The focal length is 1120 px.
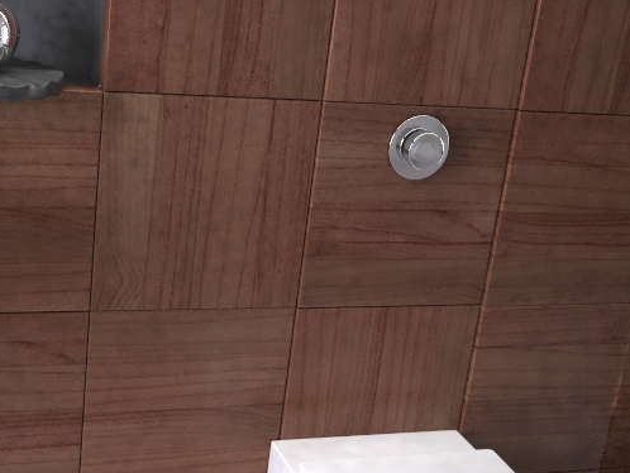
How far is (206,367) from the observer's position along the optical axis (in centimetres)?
168

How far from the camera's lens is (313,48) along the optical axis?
1.58 meters

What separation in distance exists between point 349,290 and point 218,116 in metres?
0.35

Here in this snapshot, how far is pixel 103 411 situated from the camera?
1642mm

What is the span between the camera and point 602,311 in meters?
1.90

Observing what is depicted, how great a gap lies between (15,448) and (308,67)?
694 millimetres

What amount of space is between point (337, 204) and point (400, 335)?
0.84 ft

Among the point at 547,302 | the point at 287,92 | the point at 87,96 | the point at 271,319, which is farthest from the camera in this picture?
the point at 547,302

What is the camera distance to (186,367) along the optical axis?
1669mm

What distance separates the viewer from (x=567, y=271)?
1.85 metres

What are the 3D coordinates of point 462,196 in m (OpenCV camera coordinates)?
(0.22, -0.06, 1.74)

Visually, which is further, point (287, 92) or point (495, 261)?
point (495, 261)

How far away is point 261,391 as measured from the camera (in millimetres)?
1728

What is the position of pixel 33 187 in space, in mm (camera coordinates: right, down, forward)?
(-380, -66, 1498)

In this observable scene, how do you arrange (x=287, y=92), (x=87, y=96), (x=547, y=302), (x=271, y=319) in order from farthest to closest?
(x=547, y=302) > (x=271, y=319) > (x=287, y=92) > (x=87, y=96)

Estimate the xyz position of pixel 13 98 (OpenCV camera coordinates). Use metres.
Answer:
(-0.37, -0.17, 1.35)

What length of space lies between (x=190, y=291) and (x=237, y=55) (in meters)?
0.35

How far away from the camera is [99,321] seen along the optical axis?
5.23 feet

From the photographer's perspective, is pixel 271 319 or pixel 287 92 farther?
pixel 271 319

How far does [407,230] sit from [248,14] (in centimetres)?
42

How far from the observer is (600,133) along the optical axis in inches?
70.2

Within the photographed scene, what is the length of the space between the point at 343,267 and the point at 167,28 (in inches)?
17.9

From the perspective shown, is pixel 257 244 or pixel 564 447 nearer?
pixel 257 244
